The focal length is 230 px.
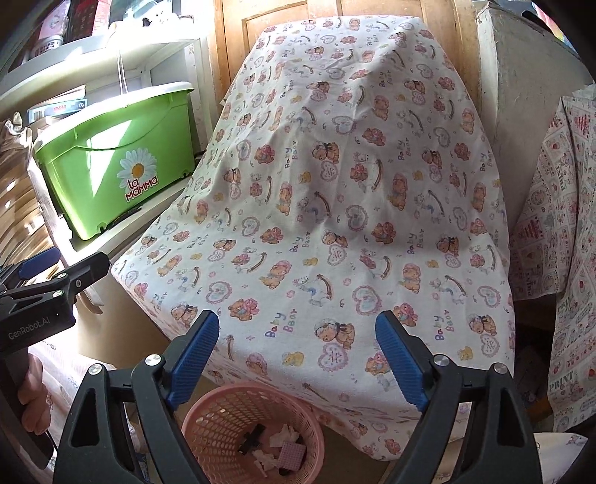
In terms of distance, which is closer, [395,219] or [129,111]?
[395,219]

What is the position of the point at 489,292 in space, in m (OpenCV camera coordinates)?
(0.239, 0.052, 0.208)

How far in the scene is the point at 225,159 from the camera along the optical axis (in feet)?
1.179

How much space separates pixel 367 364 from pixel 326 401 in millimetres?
52

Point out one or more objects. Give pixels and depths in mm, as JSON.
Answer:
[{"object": "pink basket", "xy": [209, 420], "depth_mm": 336}, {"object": "green tub", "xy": [120, 160], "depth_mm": 367}, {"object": "tissue", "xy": [283, 435], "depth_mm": 423}]

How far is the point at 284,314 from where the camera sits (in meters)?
0.227

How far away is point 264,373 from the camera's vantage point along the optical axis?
19.0 cm

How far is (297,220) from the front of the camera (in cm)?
32.6

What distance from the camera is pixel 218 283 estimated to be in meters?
0.270

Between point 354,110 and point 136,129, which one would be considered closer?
point 354,110

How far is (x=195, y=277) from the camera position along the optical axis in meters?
0.283

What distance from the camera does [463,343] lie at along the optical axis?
0.170m

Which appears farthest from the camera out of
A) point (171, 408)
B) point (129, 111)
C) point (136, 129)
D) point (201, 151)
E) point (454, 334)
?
point (201, 151)

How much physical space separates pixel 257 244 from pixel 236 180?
12.1cm

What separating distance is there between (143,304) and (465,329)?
1.429ft

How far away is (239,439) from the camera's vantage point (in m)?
0.410

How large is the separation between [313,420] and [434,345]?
24.4 cm

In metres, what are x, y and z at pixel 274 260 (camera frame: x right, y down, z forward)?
(-0.030, 0.013, 0.298)
